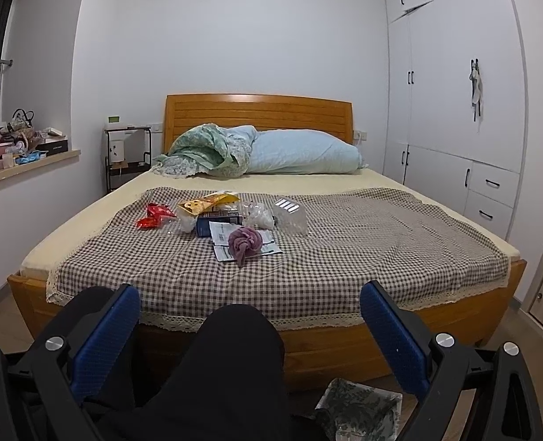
the yellow snack bag located at [205, 203] distance to camera: 0.778 metres
the white paper slip located at [223, 251] observed depth: 0.661 metres
the bin located at [359, 423] depth from viewpoint: 0.558 metres
nearer the camera, the rumpled green quilt located at [205, 156] or the dark blue box located at [203, 228]: the dark blue box
dist the pale blue pillow located at [306, 153] to the bin located at [359, 423]: 1.604 metres
camera-to-pale blue pillow located at [306, 153] distance: 1.812 metres
